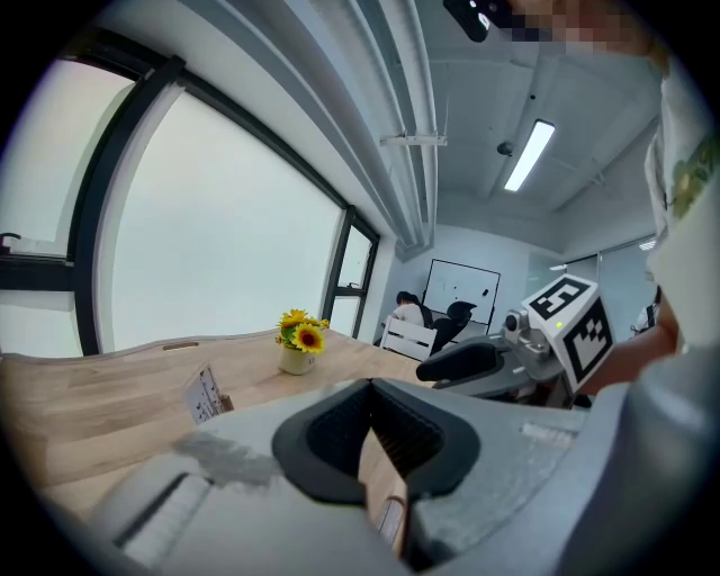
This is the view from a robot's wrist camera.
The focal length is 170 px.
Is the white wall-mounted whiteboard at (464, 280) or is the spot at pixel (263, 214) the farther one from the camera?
the white wall-mounted whiteboard at (464, 280)
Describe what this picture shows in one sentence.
A fisheye view from a gripper shows a wooden table with a small pot of sunflowers beside large windows, with another gripper bearing black-and-white markers and an office-like room behind.
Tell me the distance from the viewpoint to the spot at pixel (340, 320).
about 2.11 meters
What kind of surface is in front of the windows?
A light wooden tabletop
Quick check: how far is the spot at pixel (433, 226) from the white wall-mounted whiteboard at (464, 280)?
about 1.09 meters
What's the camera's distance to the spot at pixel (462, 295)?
about 2.54 meters
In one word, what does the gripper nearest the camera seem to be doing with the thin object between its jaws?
Grasping
